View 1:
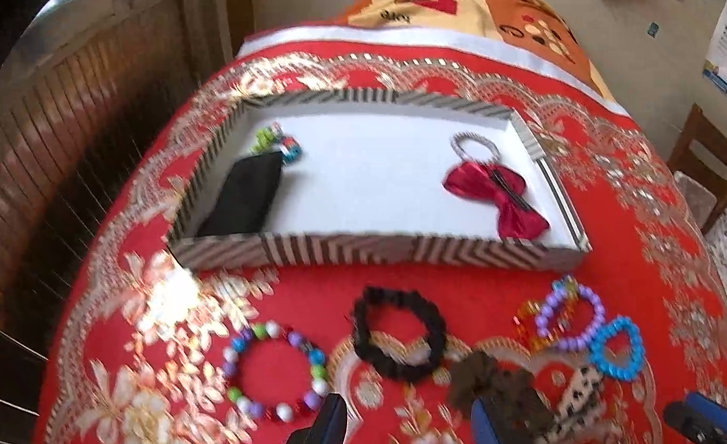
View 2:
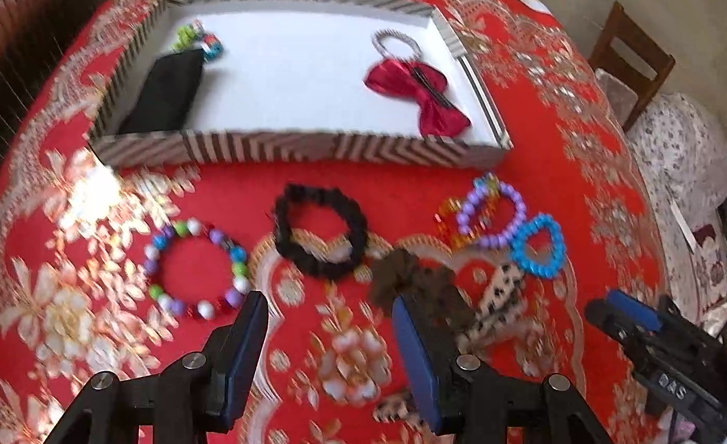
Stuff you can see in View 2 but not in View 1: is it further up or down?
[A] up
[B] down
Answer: B
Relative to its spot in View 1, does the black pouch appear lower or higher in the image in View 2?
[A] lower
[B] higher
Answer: B
